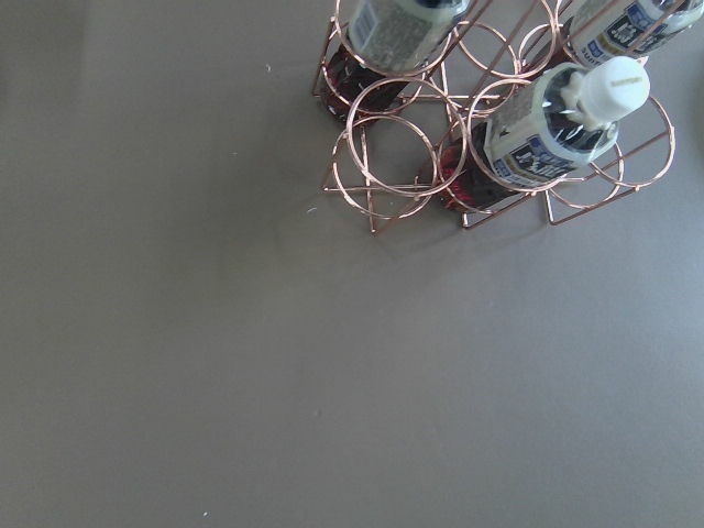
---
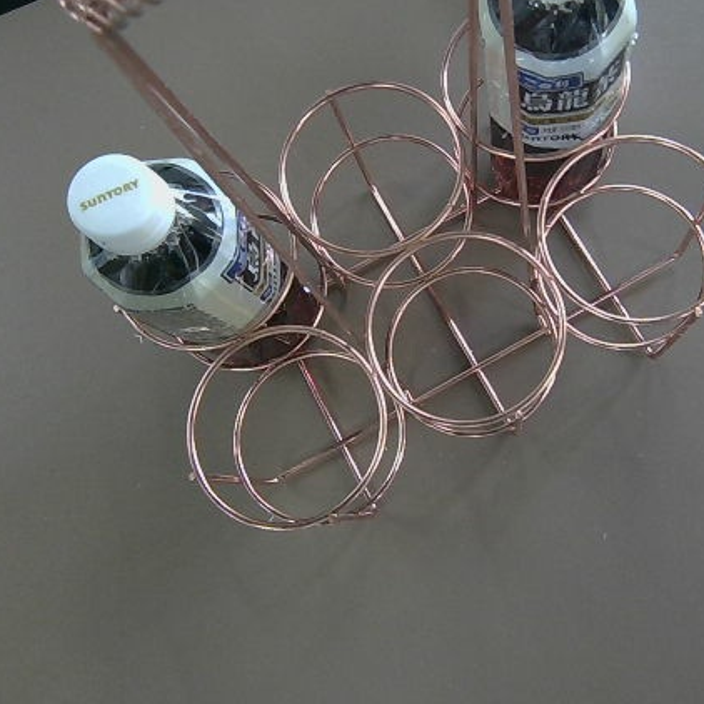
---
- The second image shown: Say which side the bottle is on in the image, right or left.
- left
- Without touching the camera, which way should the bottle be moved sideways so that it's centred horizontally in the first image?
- left
